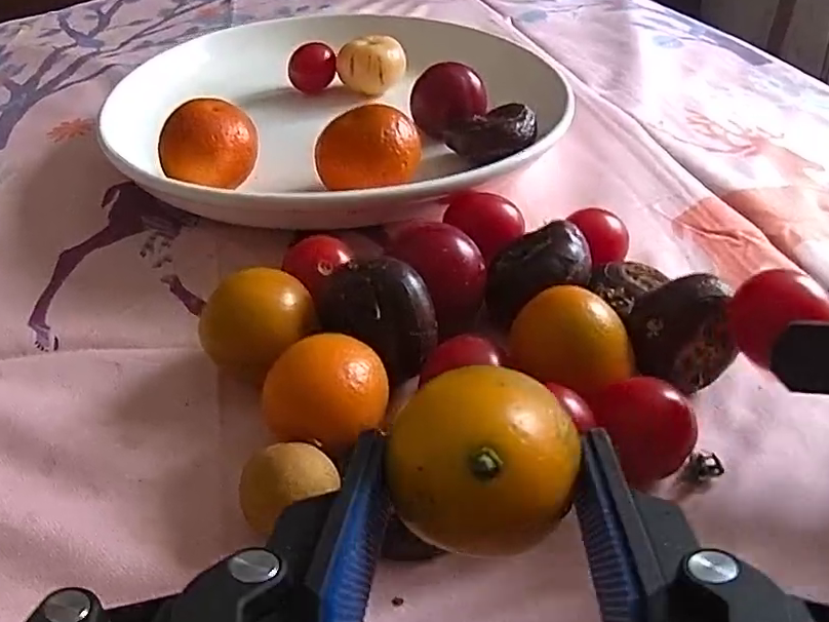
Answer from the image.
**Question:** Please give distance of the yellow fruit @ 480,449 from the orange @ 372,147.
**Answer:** 18.1 cm

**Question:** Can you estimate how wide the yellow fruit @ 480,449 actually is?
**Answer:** 3.3 cm

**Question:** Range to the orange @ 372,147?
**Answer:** 25.3 cm

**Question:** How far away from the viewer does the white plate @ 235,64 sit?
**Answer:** 37.4 cm

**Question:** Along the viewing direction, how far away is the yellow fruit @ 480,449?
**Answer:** 10.1 cm

